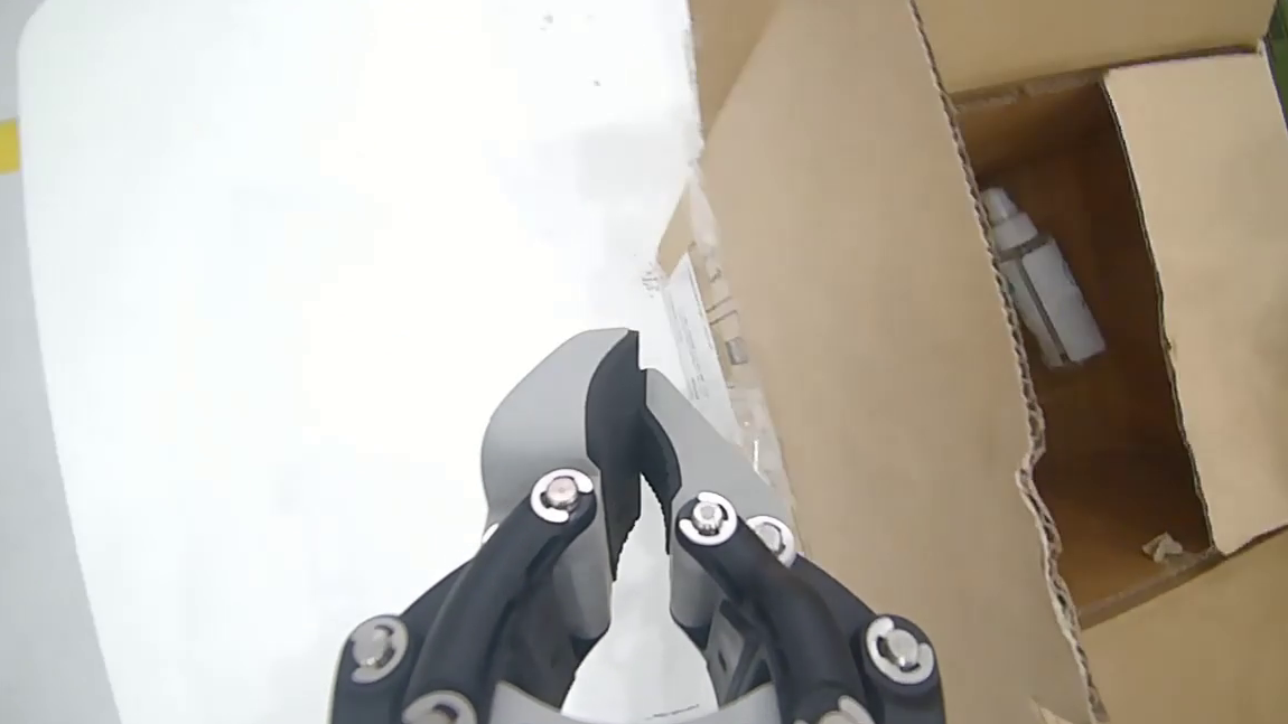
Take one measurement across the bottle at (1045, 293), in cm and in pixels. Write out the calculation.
Actual span ≈ 13.4 cm
Edge pixels: (994, 187), (1078, 362)
Apparent span = √((1078 - 994)² + (362 - 187)²) = 194 px
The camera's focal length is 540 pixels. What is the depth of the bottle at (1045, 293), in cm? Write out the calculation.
Distance = focal length · actual span / apparent span = 540 · 13.4 / 194 = 37.3 cm
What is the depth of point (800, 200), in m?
0.144
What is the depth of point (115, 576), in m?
0.324
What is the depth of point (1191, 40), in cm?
22.6
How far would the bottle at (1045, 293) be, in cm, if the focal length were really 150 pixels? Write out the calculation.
Distance = focal length · actual span / apparent span = 150 · 13.4 / 194 = 10.4 cm
